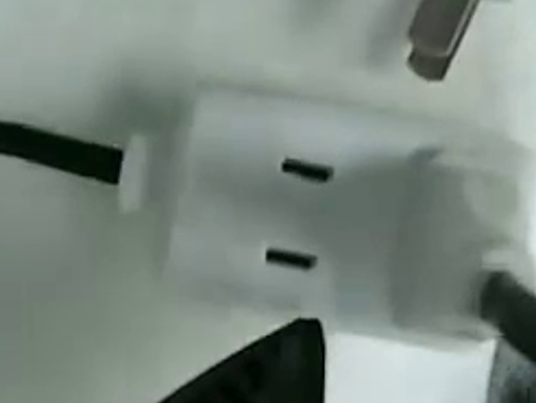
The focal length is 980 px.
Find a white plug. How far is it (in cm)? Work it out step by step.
Location: (358, 218)
Edge pixels: (124, 173), (526, 251)
Apparent size = √((526 - 124)² + (251 - 173)²) = 409 px
Physical size ≈ 5.7 cm
Distance from the camera = focal length × physical size / apparent size = 980 × 5.7 / 409 = 13.7 cm
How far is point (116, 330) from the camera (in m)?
0.144
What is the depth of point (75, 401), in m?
0.145
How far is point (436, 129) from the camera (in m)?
0.139
